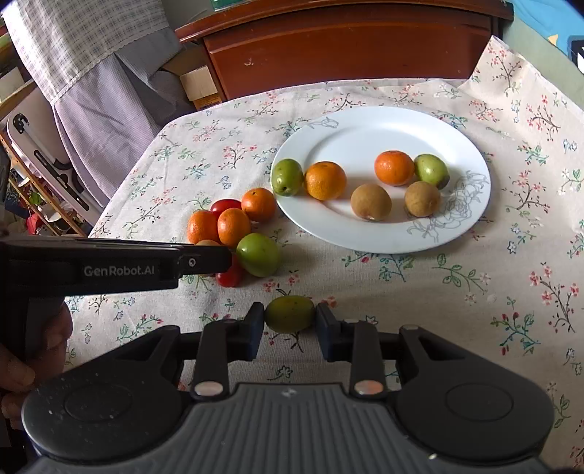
The horizontal direction the oval green fruit @ (x=430, y=168) must move in the image to reach the orange @ (x=325, y=178) is left.
In camera directions, the white plate @ (x=349, y=137) must be moved to the orange @ (x=325, y=178) by 3.8 cm to the left, 6.5 cm down and 6.7 cm back.
